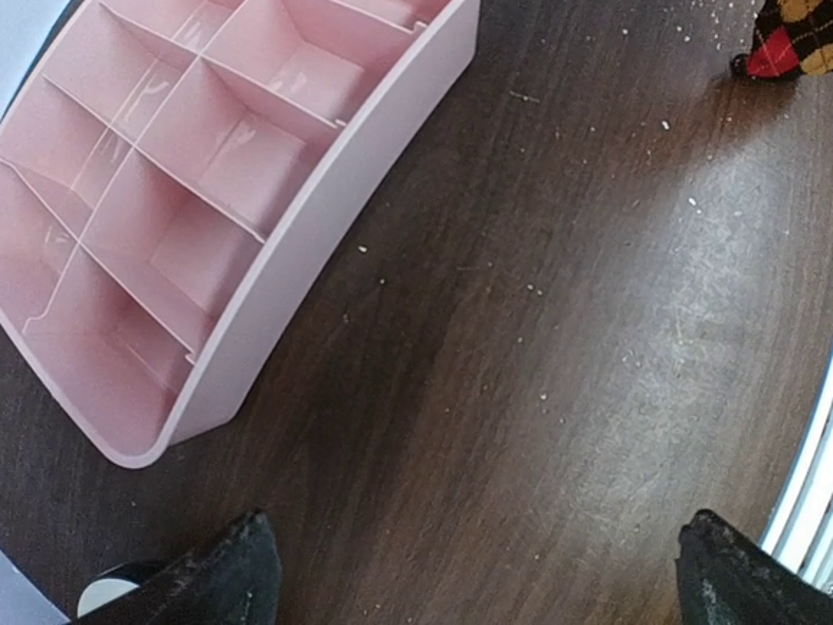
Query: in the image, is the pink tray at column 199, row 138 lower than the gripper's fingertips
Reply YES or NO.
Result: NO.
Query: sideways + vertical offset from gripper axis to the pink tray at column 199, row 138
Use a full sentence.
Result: The alignment correction needed for the pink tray at column 199, row 138 in the gripper frame is 6.5 inches left and 2.7 inches up.
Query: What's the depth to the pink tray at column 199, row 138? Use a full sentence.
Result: The pink tray has a depth from the camera of 9.6 inches.
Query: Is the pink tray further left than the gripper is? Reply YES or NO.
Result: YES
